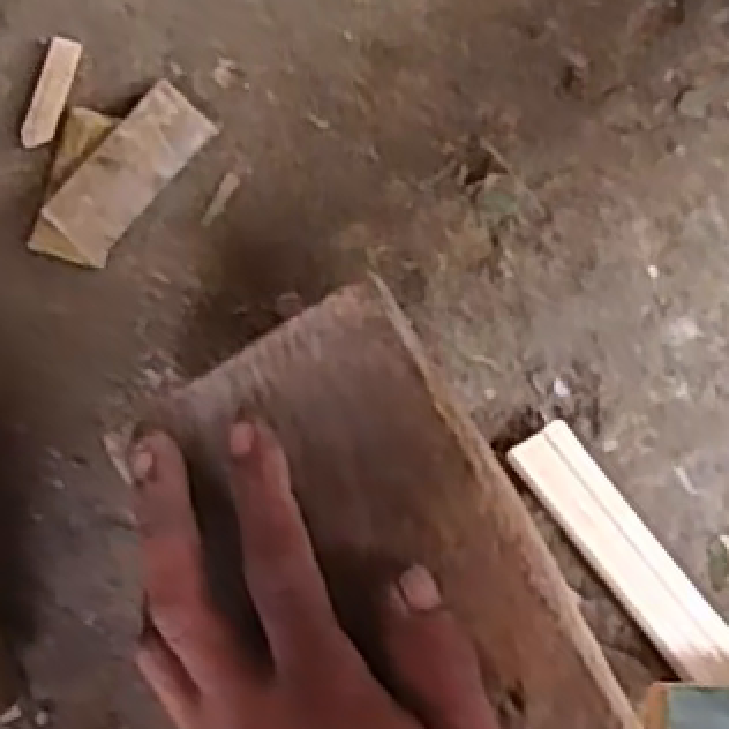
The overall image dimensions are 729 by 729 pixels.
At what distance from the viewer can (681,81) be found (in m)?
0.512

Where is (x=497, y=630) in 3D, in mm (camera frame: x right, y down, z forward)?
(38, 79, 387)

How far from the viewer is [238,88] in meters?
0.520

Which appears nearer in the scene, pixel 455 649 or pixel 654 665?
pixel 455 649

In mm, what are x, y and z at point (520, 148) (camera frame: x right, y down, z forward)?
(59, -84, 512)

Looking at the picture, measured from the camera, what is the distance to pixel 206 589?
14.37 inches

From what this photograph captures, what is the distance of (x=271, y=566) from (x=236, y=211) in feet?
0.633

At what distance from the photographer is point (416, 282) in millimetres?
508

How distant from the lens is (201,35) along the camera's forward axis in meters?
0.525

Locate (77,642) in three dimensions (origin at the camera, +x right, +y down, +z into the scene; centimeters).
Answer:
(-11.6, 11.3, 51.0)

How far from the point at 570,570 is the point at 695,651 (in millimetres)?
52

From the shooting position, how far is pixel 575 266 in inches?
19.98

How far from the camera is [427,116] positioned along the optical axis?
20.35 inches

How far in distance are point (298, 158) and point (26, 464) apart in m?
0.167

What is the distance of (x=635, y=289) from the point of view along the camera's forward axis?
1.653 ft

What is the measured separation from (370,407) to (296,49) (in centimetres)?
20.0

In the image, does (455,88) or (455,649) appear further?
(455,88)

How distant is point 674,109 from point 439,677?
0.255m

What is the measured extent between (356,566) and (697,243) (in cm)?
20.4

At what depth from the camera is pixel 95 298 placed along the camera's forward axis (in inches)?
20.38
